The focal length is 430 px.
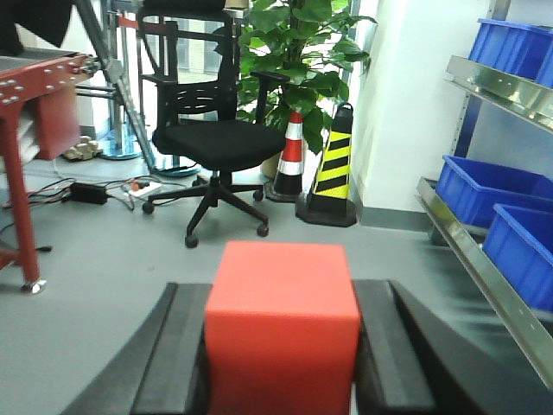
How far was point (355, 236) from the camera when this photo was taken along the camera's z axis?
2193 mm

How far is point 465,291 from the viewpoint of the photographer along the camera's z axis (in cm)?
185.1

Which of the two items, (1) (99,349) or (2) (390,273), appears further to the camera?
(2) (390,273)

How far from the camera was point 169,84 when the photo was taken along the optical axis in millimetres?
1903

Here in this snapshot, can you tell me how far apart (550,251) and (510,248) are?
134mm

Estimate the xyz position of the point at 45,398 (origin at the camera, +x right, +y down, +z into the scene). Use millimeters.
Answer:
(-649, 577, 1211)

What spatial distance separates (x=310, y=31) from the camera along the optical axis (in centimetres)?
217.0

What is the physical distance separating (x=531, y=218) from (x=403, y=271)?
71.5 centimetres

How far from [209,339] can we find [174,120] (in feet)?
6.633

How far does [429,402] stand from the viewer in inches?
2.78

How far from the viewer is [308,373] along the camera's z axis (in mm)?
87

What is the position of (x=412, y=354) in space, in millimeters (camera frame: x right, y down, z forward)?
(25, 30, 79)

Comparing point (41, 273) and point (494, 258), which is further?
point (41, 273)

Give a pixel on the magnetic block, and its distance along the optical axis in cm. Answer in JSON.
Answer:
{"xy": [283, 324], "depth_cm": 8.2}

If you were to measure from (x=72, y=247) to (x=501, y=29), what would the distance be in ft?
6.245

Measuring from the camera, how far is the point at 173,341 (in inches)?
3.19

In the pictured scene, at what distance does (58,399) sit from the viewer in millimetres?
1215
